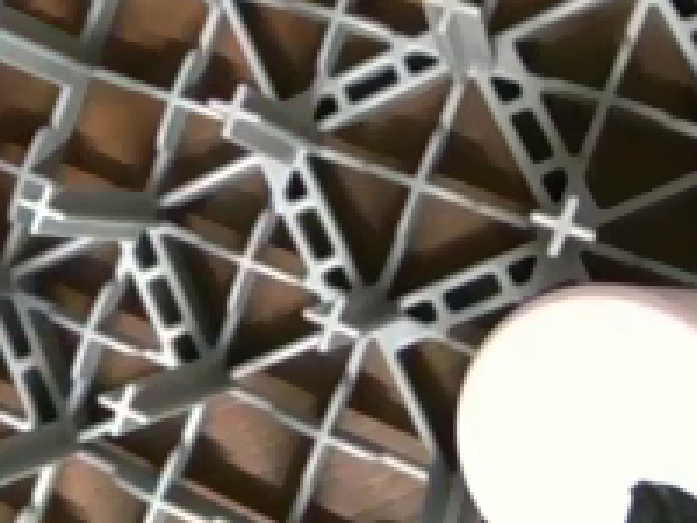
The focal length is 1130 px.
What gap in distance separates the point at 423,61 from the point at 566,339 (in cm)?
12.1

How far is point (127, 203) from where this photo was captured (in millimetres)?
317

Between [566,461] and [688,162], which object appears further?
[688,162]

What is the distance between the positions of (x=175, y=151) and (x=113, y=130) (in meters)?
0.02

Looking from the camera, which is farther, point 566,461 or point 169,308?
point 169,308

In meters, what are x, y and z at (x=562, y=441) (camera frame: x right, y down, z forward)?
(0.040, 0.034, 0.238)

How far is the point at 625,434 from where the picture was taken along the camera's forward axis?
0.23 meters

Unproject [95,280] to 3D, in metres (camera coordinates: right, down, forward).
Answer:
(-0.079, 0.006, 0.349)

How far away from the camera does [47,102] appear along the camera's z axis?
0.36m

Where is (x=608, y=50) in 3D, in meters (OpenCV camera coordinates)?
(0.068, -0.058, 0.328)

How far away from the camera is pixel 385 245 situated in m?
0.34

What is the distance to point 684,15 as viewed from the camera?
325 mm

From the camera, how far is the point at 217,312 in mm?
346

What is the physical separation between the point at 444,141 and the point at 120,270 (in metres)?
0.10

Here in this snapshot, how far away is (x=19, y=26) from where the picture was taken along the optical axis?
302 millimetres

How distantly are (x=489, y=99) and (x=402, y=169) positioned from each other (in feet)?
0.10

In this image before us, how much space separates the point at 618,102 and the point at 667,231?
0.123ft

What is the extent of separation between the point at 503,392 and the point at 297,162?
11.4cm

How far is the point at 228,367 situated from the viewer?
0.34m

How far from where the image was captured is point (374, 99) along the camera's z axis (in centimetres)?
33.2
